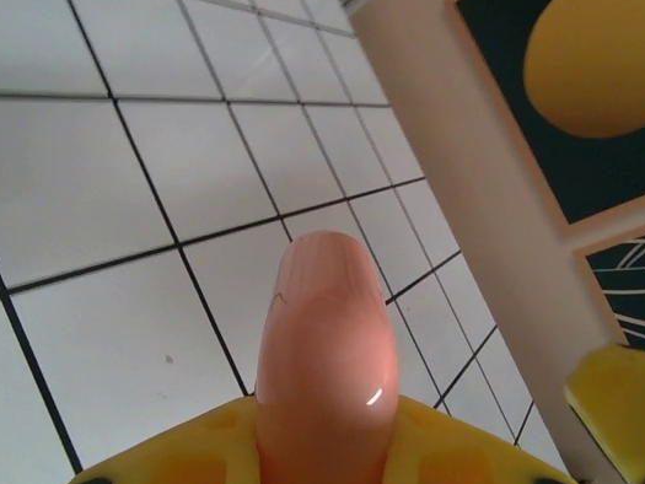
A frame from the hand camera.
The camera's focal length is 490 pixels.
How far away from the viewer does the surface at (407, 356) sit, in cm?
The surface at (407, 356) appears at a camera distance of 42 cm.
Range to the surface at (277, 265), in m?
The surface at (277, 265) has a depth from the camera of 0.35 m.
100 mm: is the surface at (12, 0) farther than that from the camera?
Yes.
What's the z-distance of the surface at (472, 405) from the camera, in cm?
The surface at (472, 405) is at a depth of 48 cm.
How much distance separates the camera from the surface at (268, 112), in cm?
The depth of the surface at (268, 112) is 41 cm.
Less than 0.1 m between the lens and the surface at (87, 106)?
No.
